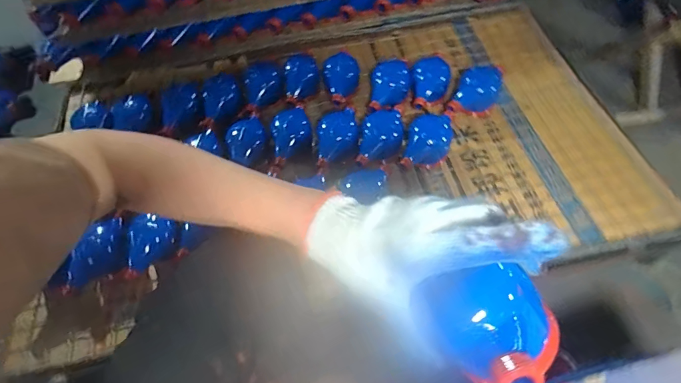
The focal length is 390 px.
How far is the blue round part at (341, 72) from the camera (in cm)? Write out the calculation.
Edges: (341, 51), (341, 98)
Physical span: about 10.5 cm
Apparent span = 98 - 51 = 47 px
Distance from the camera = focal length * physical span / apparent span = 390 * 10.5 / 47 = 87.1 cm
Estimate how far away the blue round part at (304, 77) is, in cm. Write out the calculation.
Edges: (301, 53), (301, 101)
Physical span: about 10.5 cm
Apparent span = 101 - 53 = 48 px
Distance from the camera = focal length * physical span / apparent span = 390 * 10.5 / 48 = 85.3 cm
